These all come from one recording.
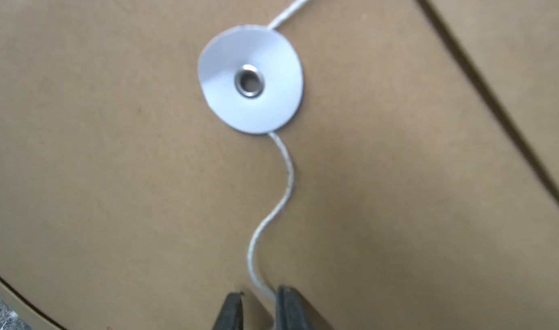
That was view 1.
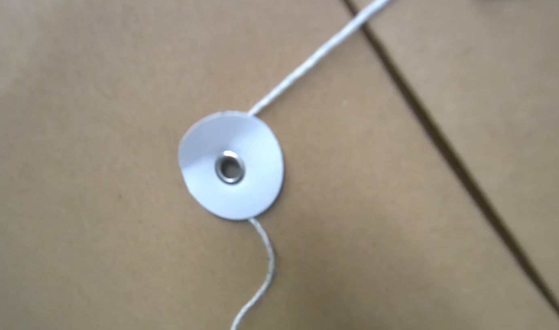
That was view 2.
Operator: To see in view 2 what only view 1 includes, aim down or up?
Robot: Down
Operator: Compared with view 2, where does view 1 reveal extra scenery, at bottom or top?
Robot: Bottom
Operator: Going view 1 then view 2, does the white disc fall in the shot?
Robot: Yes
